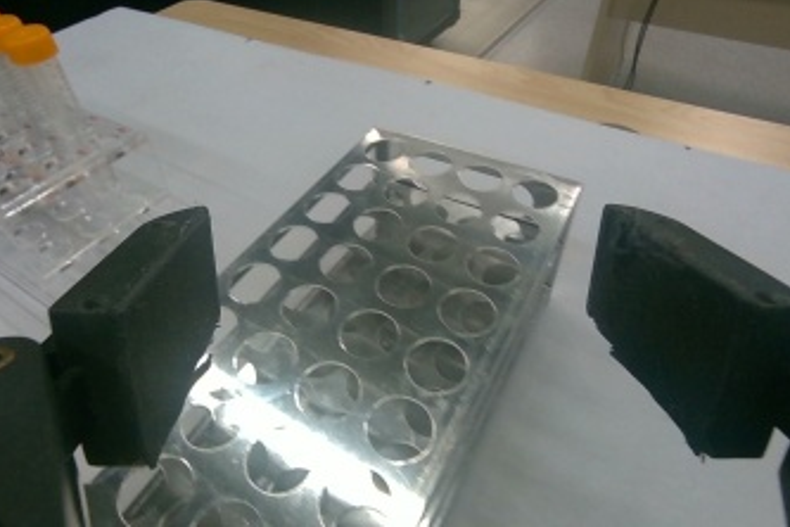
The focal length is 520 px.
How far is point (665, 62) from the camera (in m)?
1.878
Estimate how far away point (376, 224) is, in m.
0.204
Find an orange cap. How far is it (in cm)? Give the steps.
Pixel: (29, 46)
Edge pixels: (10, 55), (51, 35)
Span in the image = √((51 − 10)² + (55 − 35)²) = 46 px
Real span ≈ 2.0 cm
Distance from the camera = focal length × real span ÷ span in the image = 520 × 2.0 ÷ 46 = 22.6 cm
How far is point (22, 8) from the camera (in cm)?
86.8
